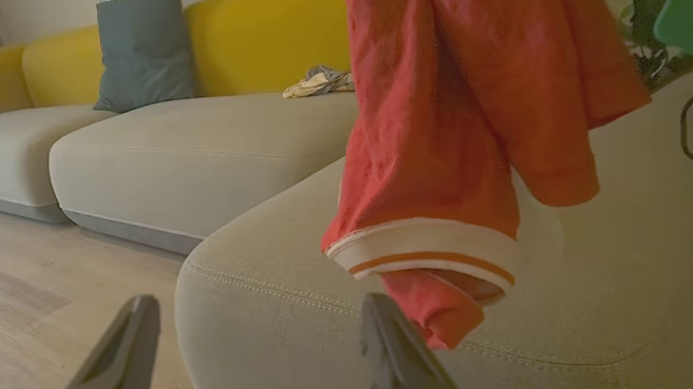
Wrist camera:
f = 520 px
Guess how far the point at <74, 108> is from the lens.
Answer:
That's 2011 millimetres.
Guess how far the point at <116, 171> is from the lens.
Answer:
That's 1372 millimetres.
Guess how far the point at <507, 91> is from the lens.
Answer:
That's 221 millimetres.
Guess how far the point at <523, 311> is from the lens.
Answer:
That's 449 millimetres.
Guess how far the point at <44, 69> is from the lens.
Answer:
That's 2387 millimetres.
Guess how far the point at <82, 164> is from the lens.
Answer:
That's 1463 millimetres.
